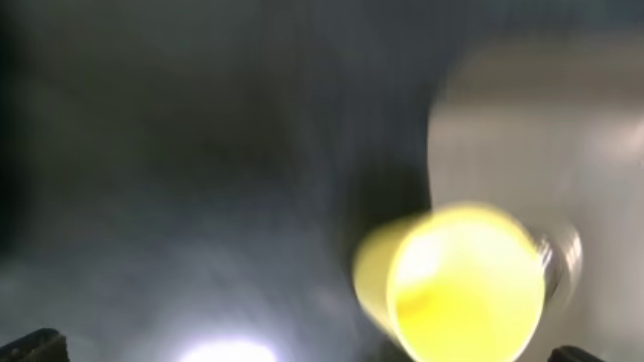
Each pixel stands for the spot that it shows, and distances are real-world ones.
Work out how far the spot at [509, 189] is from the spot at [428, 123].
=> 2.9 inches
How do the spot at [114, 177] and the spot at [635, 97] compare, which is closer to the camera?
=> the spot at [114, 177]
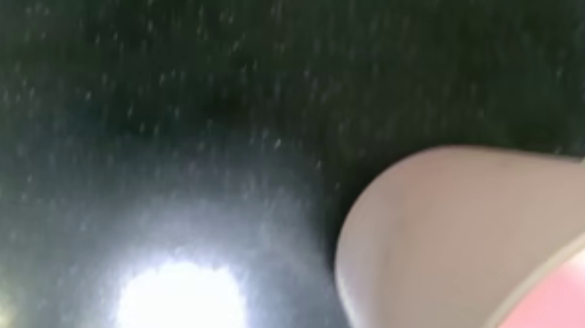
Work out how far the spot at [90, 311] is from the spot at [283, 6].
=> 3.4 inches
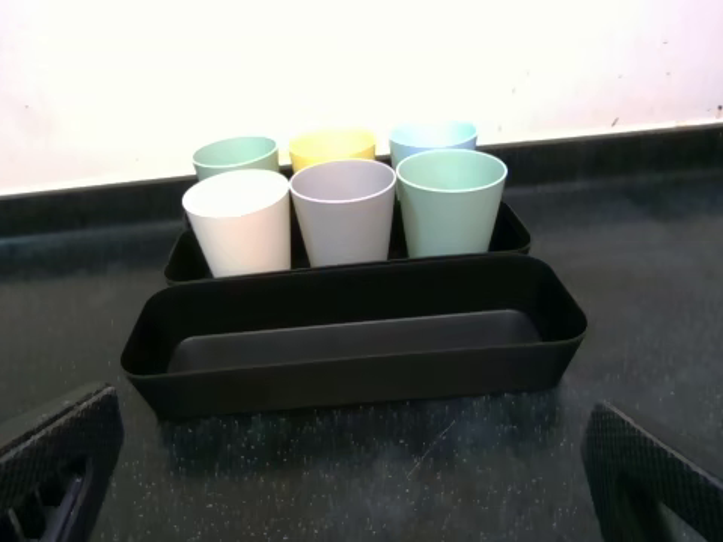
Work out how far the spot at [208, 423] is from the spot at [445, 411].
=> 5.4 inches
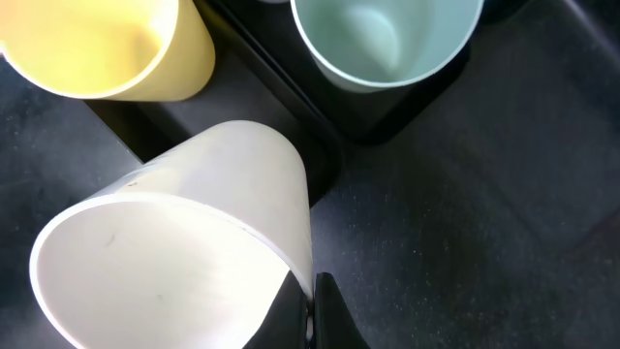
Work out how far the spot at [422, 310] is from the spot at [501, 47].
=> 7.0 inches
